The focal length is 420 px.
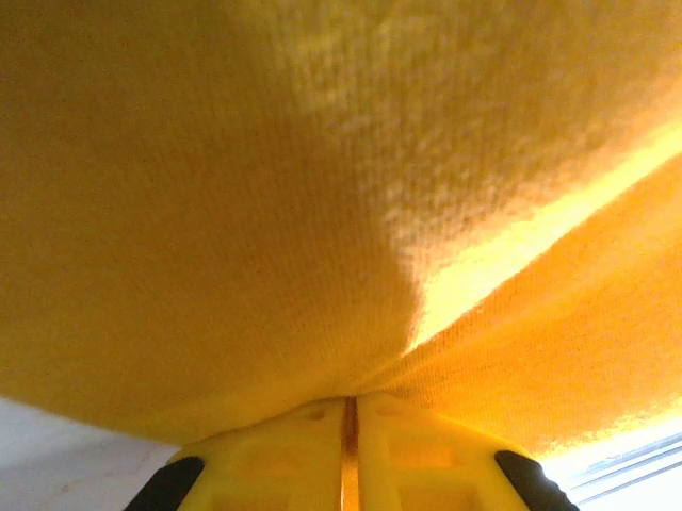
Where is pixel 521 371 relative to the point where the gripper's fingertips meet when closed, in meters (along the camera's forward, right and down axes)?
(0.004, 0.040, -0.008)

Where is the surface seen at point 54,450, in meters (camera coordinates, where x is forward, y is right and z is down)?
(0.074, -0.051, 0.035)

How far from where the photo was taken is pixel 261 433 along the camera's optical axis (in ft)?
0.23

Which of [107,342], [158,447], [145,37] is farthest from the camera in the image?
[158,447]

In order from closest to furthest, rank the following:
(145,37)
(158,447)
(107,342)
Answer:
(145,37) → (107,342) → (158,447)

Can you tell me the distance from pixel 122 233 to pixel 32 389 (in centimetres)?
3.2

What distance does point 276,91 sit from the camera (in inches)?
1.82

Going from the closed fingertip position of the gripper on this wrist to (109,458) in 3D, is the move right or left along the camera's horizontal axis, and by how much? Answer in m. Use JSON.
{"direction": "left", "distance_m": 0.046}

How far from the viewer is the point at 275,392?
0.08 metres

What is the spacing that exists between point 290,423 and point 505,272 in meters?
0.05

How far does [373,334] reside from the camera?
71 millimetres

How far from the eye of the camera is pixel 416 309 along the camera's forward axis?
0.07 meters

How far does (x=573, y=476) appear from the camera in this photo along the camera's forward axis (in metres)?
0.20

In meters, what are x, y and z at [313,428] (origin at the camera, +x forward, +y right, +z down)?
(0.072, -0.005, 0.030)

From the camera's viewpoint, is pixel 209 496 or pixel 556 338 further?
pixel 556 338

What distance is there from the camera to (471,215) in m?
0.06

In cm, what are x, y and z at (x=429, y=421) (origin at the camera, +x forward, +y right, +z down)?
(7.4, 1.6, 2.9)

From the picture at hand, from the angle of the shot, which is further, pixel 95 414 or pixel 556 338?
pixel 556 338

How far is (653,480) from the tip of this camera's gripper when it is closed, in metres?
0.27

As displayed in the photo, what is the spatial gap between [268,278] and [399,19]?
3.7cm

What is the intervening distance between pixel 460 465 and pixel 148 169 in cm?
6.0

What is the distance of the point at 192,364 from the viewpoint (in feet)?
0.22

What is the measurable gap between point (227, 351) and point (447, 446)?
3.9 centimetres

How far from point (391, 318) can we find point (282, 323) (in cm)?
1.8

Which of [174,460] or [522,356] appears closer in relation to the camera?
[174,460]

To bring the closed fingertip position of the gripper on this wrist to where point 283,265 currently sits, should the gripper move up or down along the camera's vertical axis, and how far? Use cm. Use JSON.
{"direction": "up", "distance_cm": 3.3}

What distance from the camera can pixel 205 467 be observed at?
0.06m
